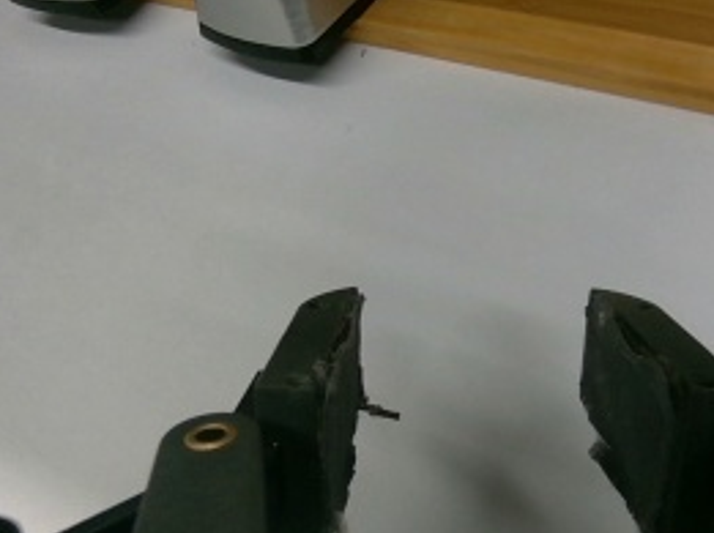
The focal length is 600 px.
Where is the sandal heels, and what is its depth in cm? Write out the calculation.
Position in the image: (280, 12)
Edge pixels: (198, 16), (359, 16)
Span in pixels = 359 - 198 = 161 px
Real span ≈ 5.5 cm
Depth = focal length * real span / span in pixels = 600 * 5.5 / 161 = 20.5 cm
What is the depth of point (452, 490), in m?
0.133
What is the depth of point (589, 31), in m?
0.197
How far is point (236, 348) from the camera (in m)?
0.158
